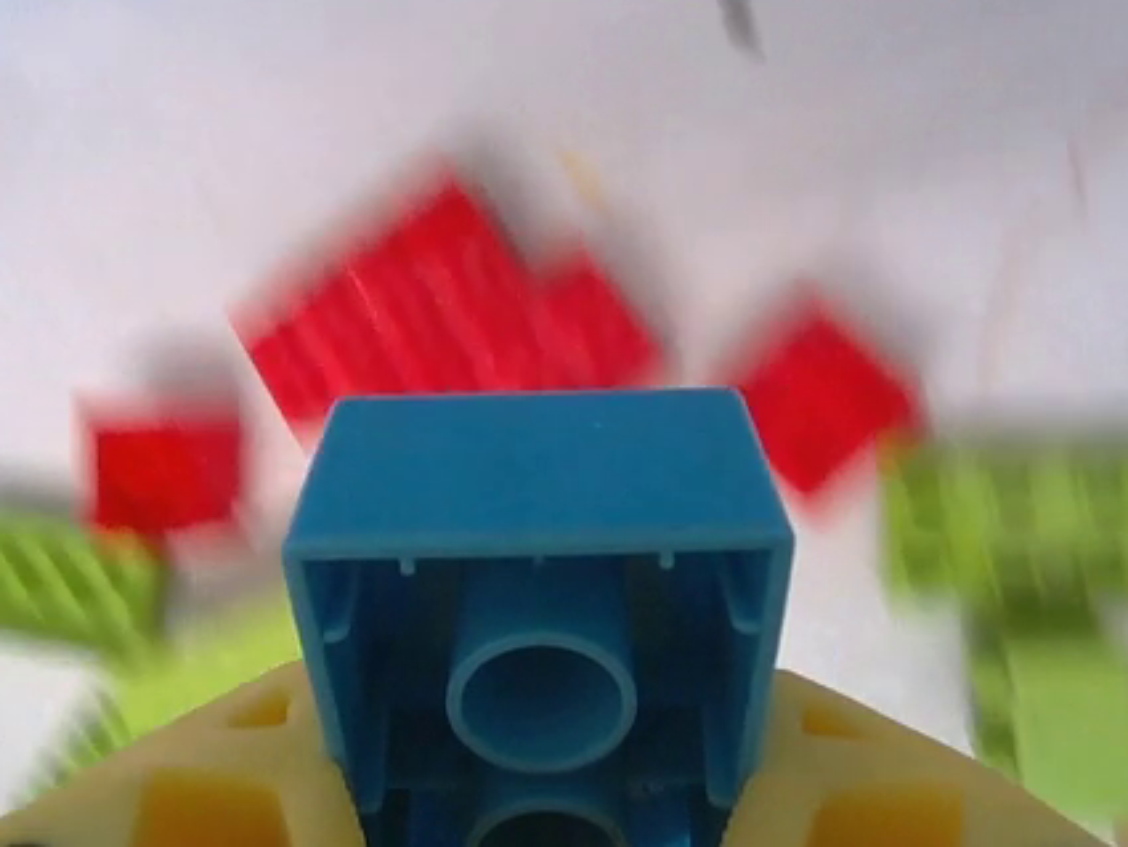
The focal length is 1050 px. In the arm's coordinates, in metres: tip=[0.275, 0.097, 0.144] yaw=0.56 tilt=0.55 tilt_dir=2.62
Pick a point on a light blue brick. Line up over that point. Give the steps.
Light blue brick: pixel (537, 577)
Going straight down, the gripper lands at: (546, 736)
Gap right in the image ~ 0.005 m
Gap up in the image ~ 0.018 m
Image right, in the arm's axes = (cos(yaw), sin(yaw)) = (cos(0.56), sin(0.56)) = (0.847, 0.531)
Image up, in the arm's axes = (-sin(yaw), cos(yaw)) = (-0.531, 0.847)
Move = gap right * image right + gap up * image up = 0.005 * (0.847, 0.531) + 0.018 * (-0.531, 0.847) = (-0.005, 0.018) m
Target = tip + move = (0.275, 0.097) + (-0.005, 0.018) = (0.270, 0.115) m
Distance to move = sqrt((-0.005)**2 + 0.018**2) = 0.019 m
Lined up already (within 0.02 m)? 0.019 < 0.02, so yes
